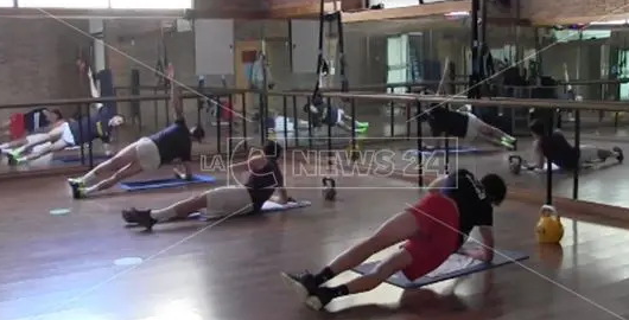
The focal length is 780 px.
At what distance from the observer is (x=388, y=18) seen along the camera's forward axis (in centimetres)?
846

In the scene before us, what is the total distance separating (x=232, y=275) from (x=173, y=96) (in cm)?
364

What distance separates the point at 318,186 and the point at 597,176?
2.43 m

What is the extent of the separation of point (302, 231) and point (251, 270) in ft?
3.23

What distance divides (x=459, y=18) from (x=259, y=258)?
4.17 m

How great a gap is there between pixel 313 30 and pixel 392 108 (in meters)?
1.99

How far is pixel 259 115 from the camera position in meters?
9.40

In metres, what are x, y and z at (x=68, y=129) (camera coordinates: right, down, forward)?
(-2.74, -0.34, 8.77)

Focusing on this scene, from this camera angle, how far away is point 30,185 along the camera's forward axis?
24.6 feet

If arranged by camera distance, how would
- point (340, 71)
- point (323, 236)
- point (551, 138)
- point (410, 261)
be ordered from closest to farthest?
1. point (410, 261)
2. point (323, 236)
3. point (551, 138)
4. point (340, 71)

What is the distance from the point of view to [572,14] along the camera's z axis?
6.51m

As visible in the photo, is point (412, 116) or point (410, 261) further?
point (412, 116)

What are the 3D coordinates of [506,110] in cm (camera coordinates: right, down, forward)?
(172, -44, 701)

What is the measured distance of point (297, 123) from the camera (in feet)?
30.7

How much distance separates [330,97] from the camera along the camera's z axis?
315 inches

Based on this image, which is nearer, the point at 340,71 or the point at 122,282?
the point at 122,282

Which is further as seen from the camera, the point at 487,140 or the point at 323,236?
the point at 487,140

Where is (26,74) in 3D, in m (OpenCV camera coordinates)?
(-3.26, -0.97, 8.93)

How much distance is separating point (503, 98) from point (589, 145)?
0.94 metres

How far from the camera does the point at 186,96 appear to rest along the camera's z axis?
909cm

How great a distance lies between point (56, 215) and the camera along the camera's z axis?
236 inches

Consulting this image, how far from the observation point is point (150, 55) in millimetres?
9519

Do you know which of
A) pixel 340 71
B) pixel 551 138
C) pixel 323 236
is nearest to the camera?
pixel 323 236
